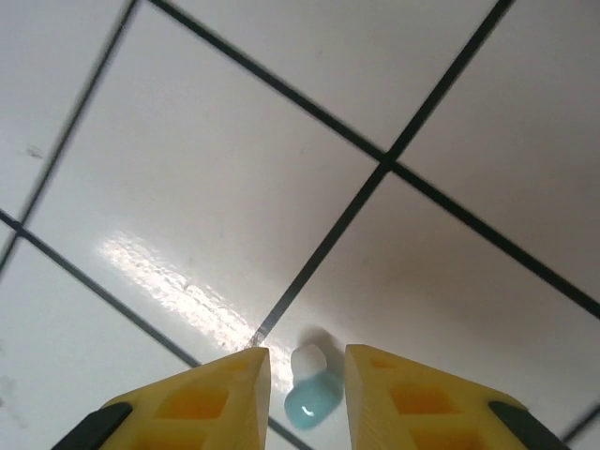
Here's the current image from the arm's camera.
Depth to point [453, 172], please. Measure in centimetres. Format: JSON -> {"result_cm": 11.3}
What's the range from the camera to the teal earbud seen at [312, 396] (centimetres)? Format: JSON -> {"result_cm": 11.8}
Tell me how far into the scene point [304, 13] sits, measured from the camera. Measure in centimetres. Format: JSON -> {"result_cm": 11.4}
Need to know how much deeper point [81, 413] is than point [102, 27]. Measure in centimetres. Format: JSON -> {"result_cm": 2.6}
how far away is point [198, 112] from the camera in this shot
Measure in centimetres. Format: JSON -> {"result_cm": 12.4}
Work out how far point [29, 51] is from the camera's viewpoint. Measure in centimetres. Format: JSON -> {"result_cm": 13.2}
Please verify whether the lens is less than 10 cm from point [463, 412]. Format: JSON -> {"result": true}
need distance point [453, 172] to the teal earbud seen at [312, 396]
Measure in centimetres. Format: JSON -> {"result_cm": 8.3}
